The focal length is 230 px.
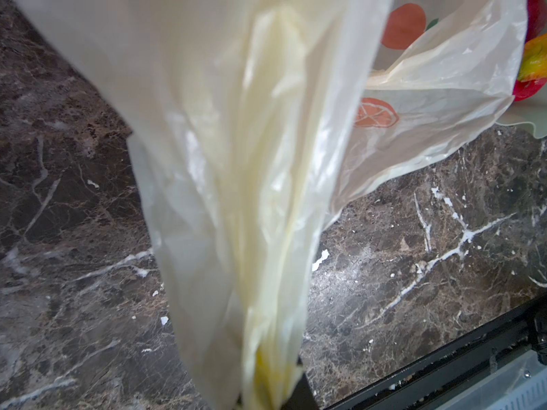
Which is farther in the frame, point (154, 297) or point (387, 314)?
point (387, 314)

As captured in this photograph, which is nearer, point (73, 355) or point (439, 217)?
point (73, 355)

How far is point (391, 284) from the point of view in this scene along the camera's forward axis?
264mm

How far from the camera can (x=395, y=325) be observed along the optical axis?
264 millimetres

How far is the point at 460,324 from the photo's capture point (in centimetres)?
29.1

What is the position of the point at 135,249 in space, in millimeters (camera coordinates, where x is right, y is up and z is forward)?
(-116, -35, 197)

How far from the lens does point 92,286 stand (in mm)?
188

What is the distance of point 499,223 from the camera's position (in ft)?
1.033

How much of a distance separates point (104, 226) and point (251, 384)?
18.6cm

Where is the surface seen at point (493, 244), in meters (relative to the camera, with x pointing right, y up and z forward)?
(0.298, -0.050, 0.311)

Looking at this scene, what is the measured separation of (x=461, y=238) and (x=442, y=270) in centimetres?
5.0

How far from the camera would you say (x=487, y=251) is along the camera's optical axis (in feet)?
1.008

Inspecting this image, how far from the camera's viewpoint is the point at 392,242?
0.875 ft

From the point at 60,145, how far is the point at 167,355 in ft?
0.604

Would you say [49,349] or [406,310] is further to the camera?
[406,310]

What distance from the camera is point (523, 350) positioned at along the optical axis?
1.036 ft

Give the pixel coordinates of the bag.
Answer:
[237,177]

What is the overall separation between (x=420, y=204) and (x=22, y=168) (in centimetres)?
38.6
